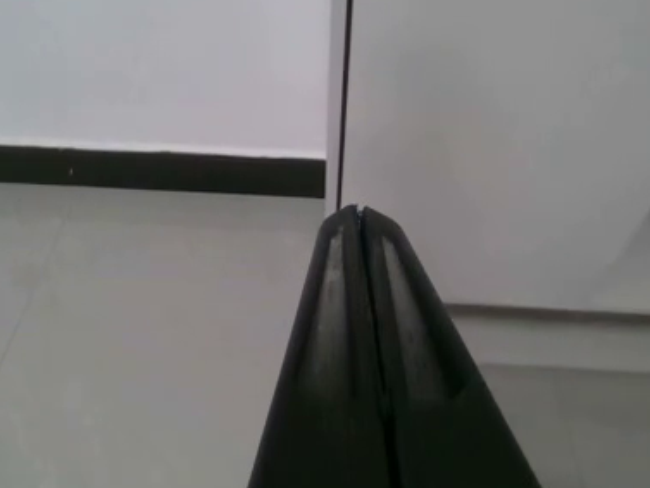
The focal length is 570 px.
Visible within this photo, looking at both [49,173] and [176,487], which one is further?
[49,173]

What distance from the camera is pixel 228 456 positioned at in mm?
575

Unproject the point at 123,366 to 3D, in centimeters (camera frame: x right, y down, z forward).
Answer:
(-22.9, 13.8, 62.9)

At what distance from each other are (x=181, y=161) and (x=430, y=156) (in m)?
0.42

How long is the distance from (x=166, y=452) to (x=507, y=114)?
460 millimetres

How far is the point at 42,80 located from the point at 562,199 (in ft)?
1.92

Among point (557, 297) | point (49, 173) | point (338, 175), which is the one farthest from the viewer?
point (49, 173)

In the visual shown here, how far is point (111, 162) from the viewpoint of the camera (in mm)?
734

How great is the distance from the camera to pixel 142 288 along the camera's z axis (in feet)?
2.25

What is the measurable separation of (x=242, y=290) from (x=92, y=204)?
0.25 metres

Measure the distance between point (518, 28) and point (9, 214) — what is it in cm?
68.6

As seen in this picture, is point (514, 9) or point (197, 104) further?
point (197, 104)

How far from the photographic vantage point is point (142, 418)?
59.6cm

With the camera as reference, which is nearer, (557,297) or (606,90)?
(606,90)

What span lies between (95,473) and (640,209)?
0.55 m

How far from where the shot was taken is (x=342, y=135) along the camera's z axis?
0.39 meters

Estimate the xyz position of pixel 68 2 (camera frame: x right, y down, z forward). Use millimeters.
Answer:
(-273, -256, 591)

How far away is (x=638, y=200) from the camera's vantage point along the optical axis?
422 mm

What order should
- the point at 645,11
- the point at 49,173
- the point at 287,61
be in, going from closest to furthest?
the point at 645,11 → the point at 287,61 → the point at 49,173

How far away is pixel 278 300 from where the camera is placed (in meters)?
0.68

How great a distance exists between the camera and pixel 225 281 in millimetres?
695

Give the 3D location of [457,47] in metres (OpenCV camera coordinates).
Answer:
(0.078, -0.116, 0.336)

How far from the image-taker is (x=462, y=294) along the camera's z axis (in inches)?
20.64
